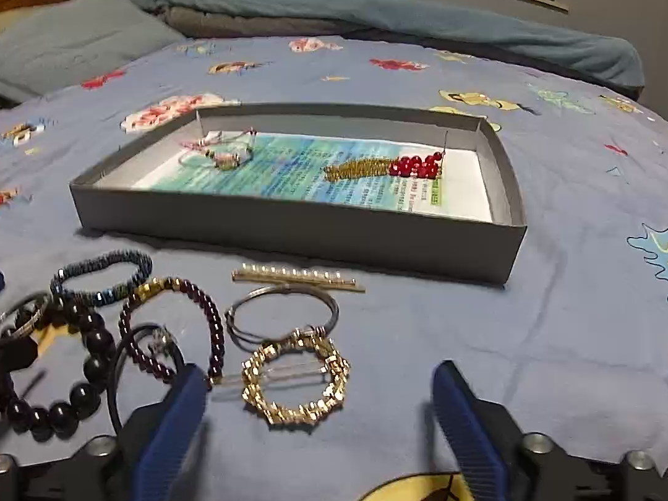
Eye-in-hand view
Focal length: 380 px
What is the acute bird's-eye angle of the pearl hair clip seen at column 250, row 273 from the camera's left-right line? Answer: 10°
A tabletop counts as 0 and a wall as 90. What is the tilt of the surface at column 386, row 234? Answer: 89°
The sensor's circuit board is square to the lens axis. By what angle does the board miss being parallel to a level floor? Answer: 53°
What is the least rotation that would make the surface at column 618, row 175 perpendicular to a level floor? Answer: 90°
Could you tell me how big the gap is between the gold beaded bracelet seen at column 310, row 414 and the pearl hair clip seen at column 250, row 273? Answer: 3.4 cm
